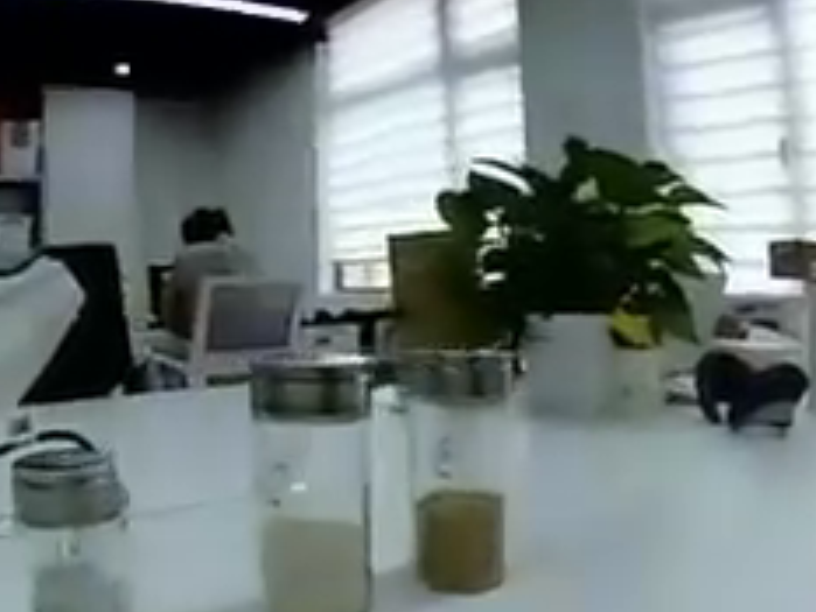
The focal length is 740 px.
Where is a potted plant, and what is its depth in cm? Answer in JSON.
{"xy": [583, 253], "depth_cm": 87.6}
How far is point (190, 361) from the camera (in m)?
2.675
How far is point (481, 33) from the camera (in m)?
3.086
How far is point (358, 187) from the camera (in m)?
4.054
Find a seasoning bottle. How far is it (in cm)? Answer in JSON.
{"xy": [309, 400], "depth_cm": 31.3}
